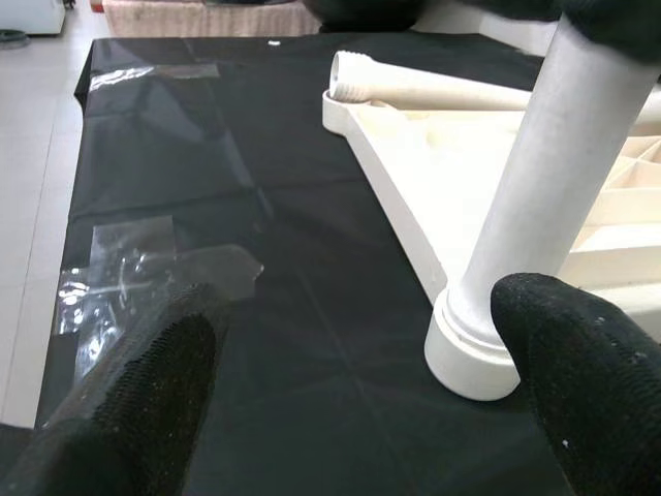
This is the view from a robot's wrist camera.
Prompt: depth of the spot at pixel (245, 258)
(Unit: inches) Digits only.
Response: 11.4

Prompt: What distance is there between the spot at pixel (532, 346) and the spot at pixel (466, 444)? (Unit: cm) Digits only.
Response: 13.8

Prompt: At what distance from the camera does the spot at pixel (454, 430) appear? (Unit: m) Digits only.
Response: 0.204

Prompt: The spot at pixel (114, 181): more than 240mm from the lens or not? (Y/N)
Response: Y

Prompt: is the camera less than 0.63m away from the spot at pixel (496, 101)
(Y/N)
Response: Y

